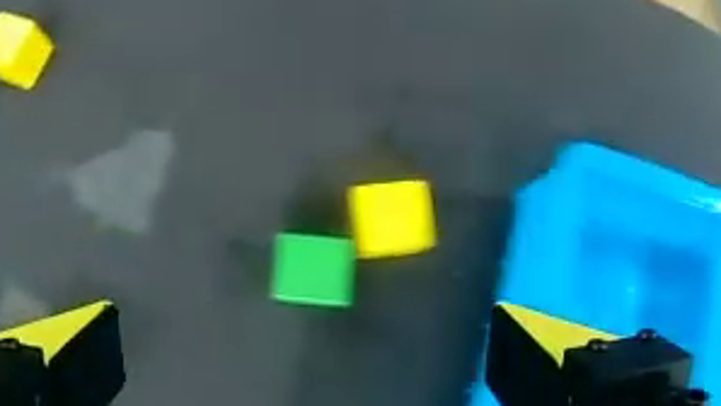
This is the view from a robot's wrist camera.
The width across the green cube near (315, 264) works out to three centimetres.
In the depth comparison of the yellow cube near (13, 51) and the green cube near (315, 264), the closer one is the green cube.
